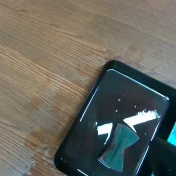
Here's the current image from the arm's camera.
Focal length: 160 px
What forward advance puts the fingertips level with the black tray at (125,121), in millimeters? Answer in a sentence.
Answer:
Ignoring sideways offset, the black tray at (125,121) is ahead of the fingertips along the gripper's axis by 229 mm.
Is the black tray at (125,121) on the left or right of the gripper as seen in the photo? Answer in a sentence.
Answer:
In this image, the black tray at (125,121) sits on the gripper's right.
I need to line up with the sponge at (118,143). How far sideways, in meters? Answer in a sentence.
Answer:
In the left-right direction, the sponge at (118,143) is displaced from the claw by 0.106 m to the right.
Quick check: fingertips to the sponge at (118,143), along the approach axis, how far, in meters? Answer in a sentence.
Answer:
In the gripper's forward direction, the gap from the tips to the sponge at (118,143) measures 0.200 m.
